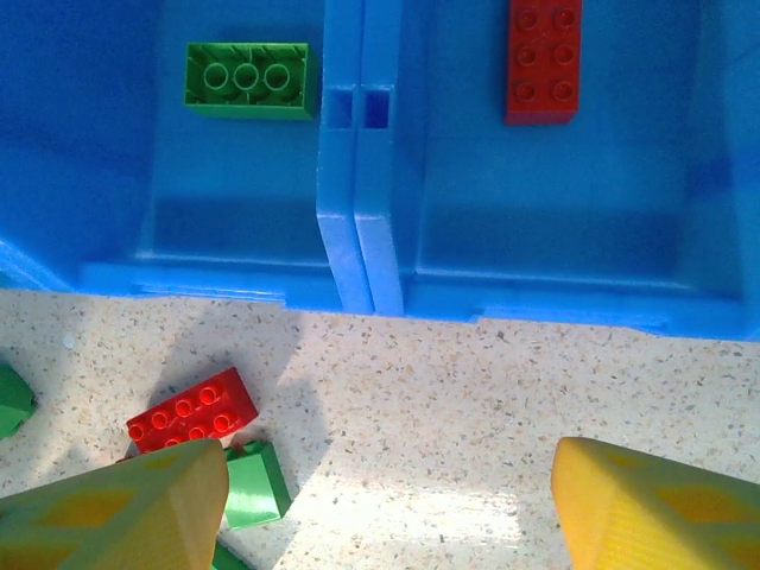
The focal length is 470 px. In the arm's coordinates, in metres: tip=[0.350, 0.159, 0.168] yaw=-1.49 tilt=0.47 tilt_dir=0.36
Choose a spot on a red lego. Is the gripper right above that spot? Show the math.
Red lego: at (544, 59)
Spot straight below the gripper: (428, 353)
Offset right in the picture ≈ 0.055 m
Offset up in the picture ≈ 0.137 m
Picture right, in the arm's axes = (cos(yaw), sin(yaw)) = (cos(-1.49), sin(-1.49)) = (0.081, -0.997)
Picture up, in the arm's axes = (-sin(yaw), cos(yaw)) = (0.997, 0.081)
Move = offset right * picture right + offset up * picture up = 0.055 * (0.081, -0.997) + 0.137 * (0.997, 0.081) = (0.141, -0.044) m
New position = tip + move = (0.350, 0.159) + (0.141, -0.044) = (0.491, 0.115) m
Distance to move = sqrt(0.141^2 + (-0.044)^2) = 0.148 m
Lined up (within 0.02 m)? 0.148 >= 0.02, so no
